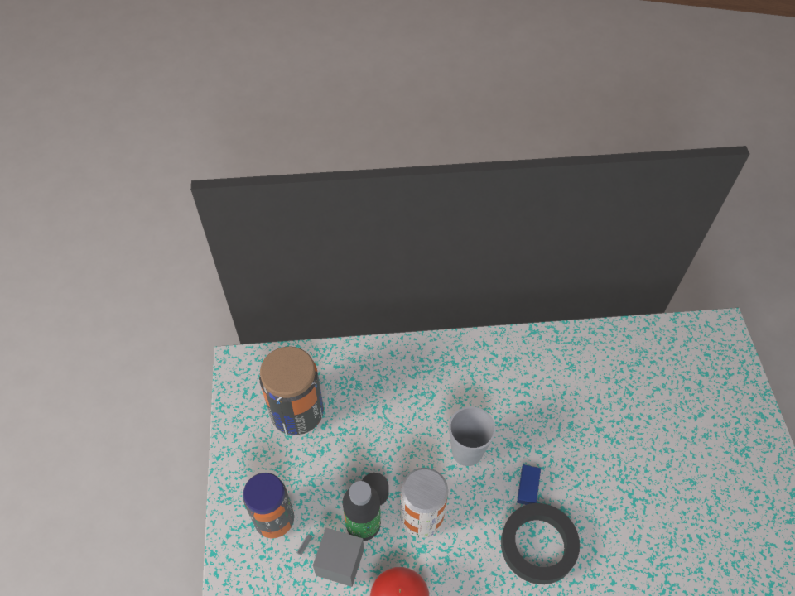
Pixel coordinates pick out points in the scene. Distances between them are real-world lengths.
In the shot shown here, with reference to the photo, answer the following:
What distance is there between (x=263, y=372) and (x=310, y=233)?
35.2cm

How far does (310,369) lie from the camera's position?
1155 mm

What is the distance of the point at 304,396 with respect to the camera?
115.2 centimetres

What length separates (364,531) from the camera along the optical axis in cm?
112.3

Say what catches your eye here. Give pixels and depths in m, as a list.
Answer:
- cup (470, 434): 1.240 m
- cube (339, 557): 1.091 m

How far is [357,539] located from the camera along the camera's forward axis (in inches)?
43.50

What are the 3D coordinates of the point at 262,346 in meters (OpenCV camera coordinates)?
(-0.234, 0.084, 1.346)

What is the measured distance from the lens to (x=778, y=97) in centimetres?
261.1

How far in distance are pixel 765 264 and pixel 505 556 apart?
4.880 feet

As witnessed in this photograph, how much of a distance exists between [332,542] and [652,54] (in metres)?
2.26

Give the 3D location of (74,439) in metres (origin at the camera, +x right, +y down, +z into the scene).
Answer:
(-0.799, 0.351, 1.908)

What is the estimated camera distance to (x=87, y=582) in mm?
1720

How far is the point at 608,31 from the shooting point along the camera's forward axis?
9.181 ft

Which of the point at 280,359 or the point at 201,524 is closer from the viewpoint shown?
the point at 280,359

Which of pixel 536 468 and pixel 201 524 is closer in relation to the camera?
pixel 536 468

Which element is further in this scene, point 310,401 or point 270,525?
point 310,401

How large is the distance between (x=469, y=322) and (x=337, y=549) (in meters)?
0.74

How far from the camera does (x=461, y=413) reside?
1186 millimetres
